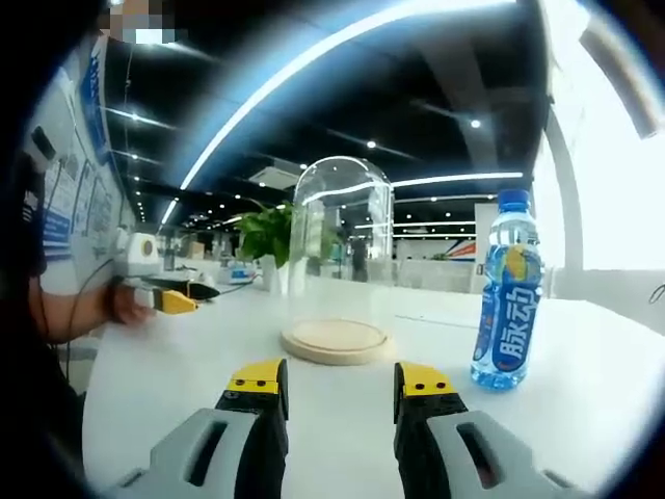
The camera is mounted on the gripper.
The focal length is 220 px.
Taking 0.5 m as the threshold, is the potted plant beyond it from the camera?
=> yes
